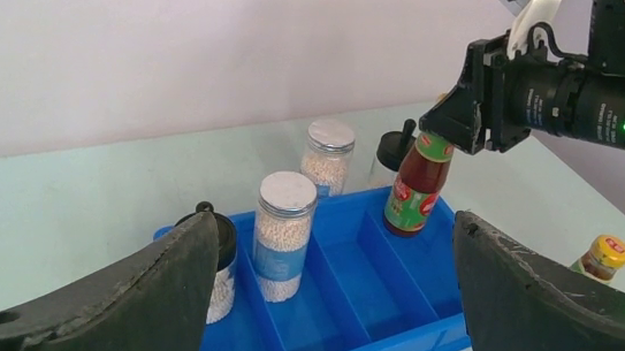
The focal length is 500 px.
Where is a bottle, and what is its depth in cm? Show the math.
Pixel: (424, 169)
Endpoints: (397, 176), (437, 195)
Apparent span = √((437 − 397)² + (195 − 176)²) = 44 px
Actual span ≈ 4.9 cm
Distance = focal length × actual span / apparent span = 500 × 4.9 / 44 = 55.7 cm
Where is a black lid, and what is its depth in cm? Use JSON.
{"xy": [230, 241], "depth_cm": 47.8}
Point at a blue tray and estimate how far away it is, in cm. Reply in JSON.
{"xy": [342, 335], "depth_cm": 54.0}
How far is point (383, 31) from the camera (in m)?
0.825
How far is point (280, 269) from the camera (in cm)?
52.2
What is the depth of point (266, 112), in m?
0.819
